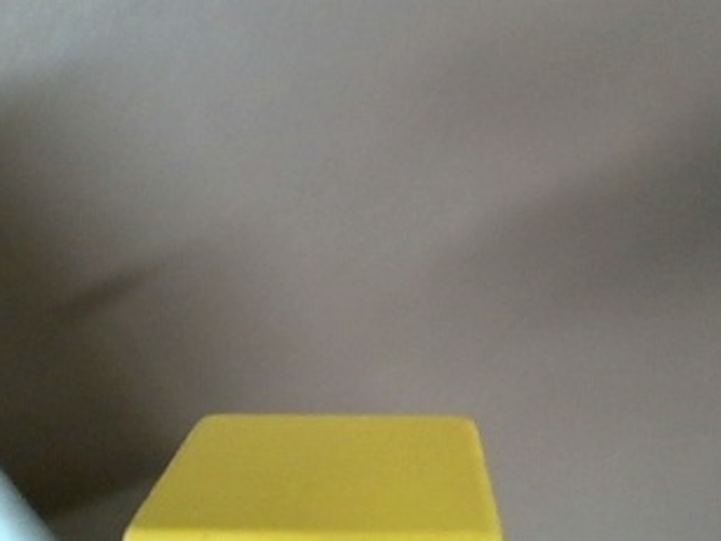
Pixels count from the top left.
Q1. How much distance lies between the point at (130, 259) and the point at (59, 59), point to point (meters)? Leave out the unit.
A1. 0.085

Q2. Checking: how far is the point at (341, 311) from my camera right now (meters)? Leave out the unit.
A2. 0.386

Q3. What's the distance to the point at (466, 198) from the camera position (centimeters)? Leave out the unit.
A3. 36.7

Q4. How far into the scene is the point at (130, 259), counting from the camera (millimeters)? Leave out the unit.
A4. 385

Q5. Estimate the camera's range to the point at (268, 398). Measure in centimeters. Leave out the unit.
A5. 40.2

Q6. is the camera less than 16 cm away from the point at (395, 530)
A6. yes

